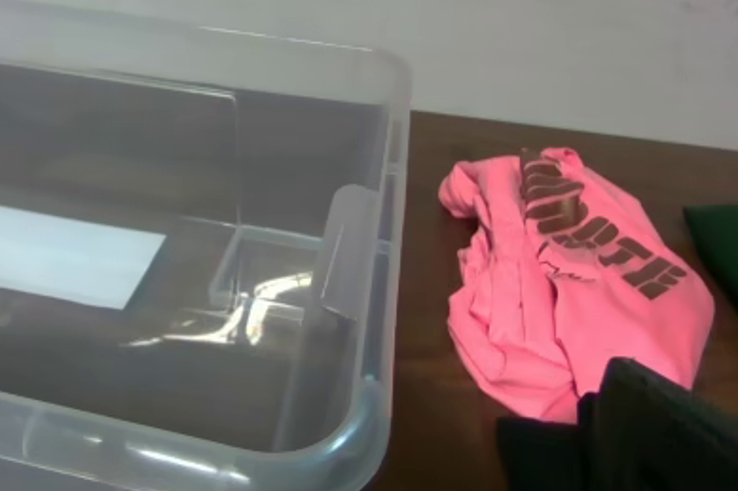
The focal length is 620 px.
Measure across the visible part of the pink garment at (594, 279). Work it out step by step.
Real span: about 14.5 cm
Endpoints: (451, 303), (685, 265)
Span in the image = sqrt((685 - 451)^2 + (303 - 265)^2) = 237 px
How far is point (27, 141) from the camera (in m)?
0.400
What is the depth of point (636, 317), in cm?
31.8
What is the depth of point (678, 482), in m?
0.077
